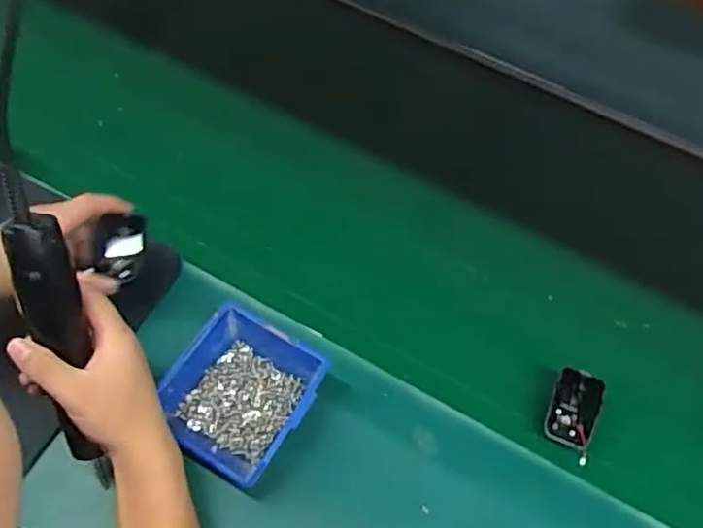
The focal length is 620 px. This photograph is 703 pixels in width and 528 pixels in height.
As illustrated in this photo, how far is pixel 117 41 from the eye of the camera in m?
0.82

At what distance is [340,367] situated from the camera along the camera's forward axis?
1.980 ft

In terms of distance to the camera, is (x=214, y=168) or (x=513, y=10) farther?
(x=513, y=10)

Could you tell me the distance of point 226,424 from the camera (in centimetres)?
55.4

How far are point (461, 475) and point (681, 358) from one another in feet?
0.92

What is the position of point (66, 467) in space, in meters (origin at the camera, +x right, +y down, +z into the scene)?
(-0.235, 0.168, 0.515)

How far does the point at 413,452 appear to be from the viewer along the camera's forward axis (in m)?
0.57

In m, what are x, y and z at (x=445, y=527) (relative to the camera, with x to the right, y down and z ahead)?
(0.081, 0.228, 0.539)

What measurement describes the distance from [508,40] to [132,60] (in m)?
0.54

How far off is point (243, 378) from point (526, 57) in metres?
0.64

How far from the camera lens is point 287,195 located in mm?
734

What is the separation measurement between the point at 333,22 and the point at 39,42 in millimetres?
416

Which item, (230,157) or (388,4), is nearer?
(230,157)

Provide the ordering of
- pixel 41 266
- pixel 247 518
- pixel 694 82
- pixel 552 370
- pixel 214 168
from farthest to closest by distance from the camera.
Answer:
1. pixel 694 82
2. pixel 214 168
3. pixel 552 370
4. pixel 247 518
5. pixel 41 266

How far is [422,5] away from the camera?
96.6 centimetres

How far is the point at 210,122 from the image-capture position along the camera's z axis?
0.78m

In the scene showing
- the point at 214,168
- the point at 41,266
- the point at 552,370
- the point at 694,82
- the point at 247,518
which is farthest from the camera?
the point at 694,82

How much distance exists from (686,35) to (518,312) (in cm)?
60.4

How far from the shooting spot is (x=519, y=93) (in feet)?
2.92

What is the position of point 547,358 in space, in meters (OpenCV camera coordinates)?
(0.202, 0.098, 0.643)

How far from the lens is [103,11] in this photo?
3.231 feet

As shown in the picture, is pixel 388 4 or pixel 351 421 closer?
pixel 351 421

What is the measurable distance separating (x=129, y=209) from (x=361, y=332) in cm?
25.7
